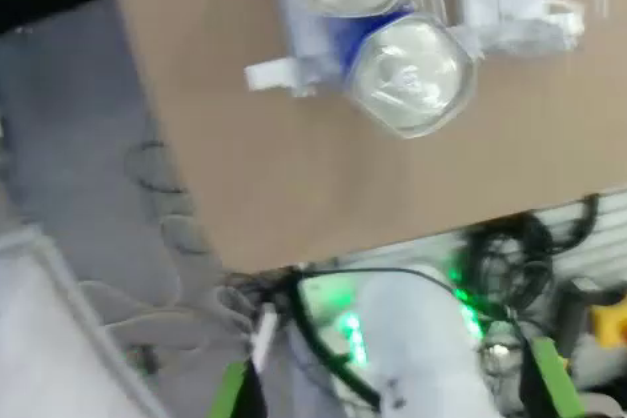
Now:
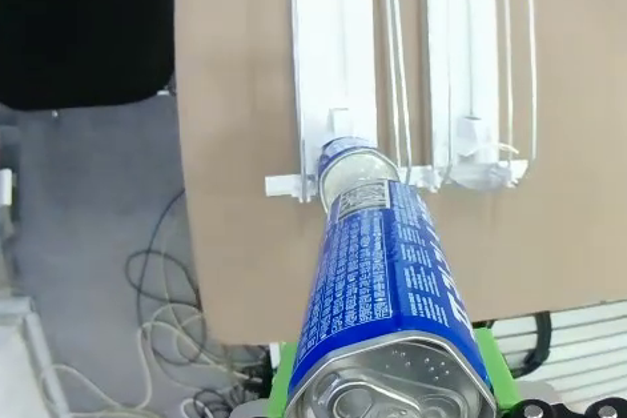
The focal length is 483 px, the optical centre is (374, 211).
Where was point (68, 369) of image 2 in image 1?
[93, 283]
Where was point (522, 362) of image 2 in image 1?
[568, 234]
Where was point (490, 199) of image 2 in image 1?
[540, 67]
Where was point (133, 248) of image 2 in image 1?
[133, 145]
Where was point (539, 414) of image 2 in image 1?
on the gripper
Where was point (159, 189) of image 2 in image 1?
hidden
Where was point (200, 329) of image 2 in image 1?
hidden
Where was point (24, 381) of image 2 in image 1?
[50, 308]
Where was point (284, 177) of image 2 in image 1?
[270, 65]
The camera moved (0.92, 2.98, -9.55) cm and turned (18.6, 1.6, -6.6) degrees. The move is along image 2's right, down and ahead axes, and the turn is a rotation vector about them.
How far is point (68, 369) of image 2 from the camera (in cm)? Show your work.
Same point in image 1: (93, 283)
Lens distortion: too large to triangulate
Depth by eye ≈ 137.1 cm
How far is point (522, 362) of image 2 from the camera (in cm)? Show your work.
Same point in image 1: (568, 234)
Lens distortion: too large to triangulate
Depth by eye ≈ 67.7 cm
